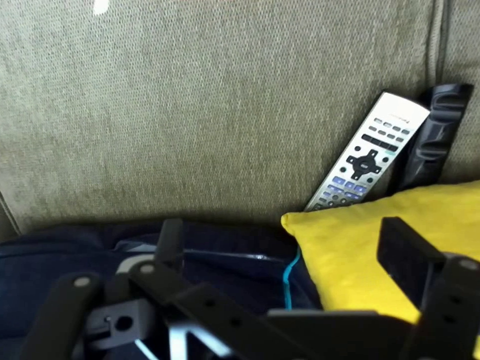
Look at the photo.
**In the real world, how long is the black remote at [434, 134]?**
Roughly 10.6 centimetres

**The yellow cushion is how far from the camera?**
Roughly 34.1 centimetres

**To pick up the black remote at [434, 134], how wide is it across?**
Roughly 3.4 centimetres

